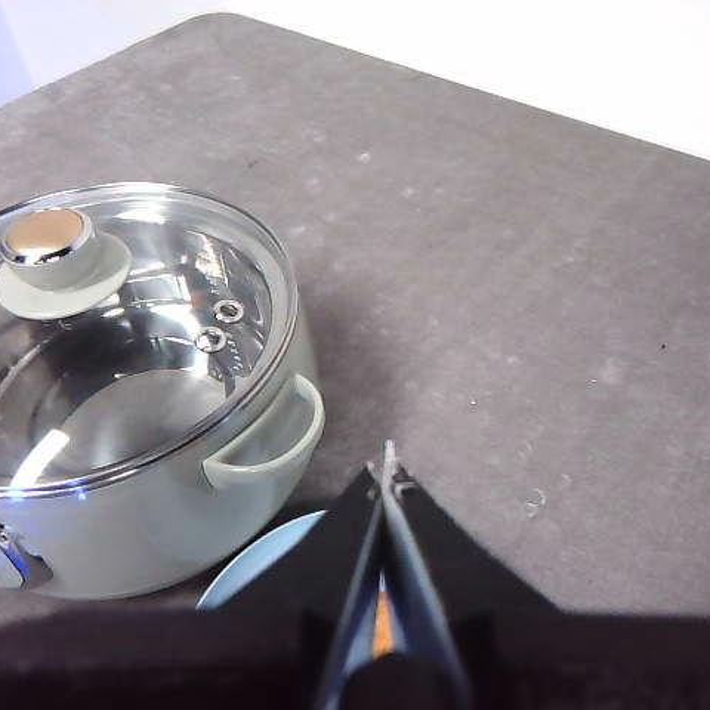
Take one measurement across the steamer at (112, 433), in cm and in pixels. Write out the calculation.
Actual size ~ 25.2 cm
Endpoints: (112, 184), (112, 598)
Apparent size = 598 - 184 = 414 px
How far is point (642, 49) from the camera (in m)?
0.69
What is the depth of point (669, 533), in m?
0.43
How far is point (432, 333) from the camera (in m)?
0.55
